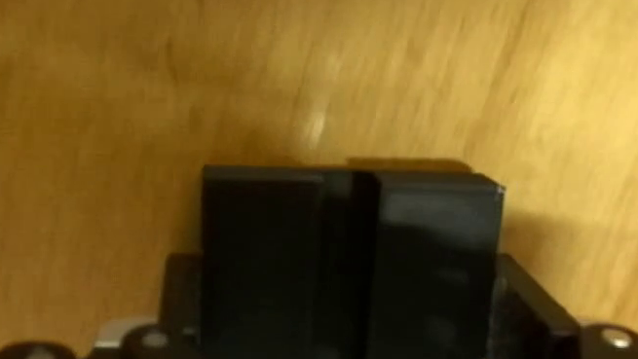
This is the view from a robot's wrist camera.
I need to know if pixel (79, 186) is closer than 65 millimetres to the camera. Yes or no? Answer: no
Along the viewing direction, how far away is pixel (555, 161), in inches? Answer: 6.9 inches
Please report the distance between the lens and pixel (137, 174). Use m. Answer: 0.158 metres
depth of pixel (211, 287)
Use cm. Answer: 14.9 centimetres
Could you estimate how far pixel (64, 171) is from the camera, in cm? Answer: 15.4 centimetres
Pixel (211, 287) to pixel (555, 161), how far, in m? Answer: 0.085 metres
